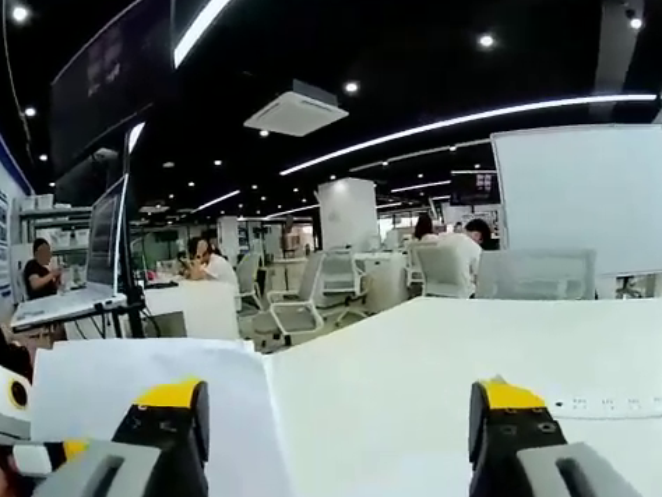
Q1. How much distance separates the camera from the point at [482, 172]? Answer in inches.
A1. Its depth is about 104.9 inches.

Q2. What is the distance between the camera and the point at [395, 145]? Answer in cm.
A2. The camera is 480.0 centimetres from the point at [395, 145].

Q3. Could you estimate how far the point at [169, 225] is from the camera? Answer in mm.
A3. 5297 millimetres or so.

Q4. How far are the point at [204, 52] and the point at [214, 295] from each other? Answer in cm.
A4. About 230.6 centimetres, straight-line.

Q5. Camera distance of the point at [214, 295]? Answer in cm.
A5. That's 193.7 centimetres.

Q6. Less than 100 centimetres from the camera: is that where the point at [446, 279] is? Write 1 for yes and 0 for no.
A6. 0

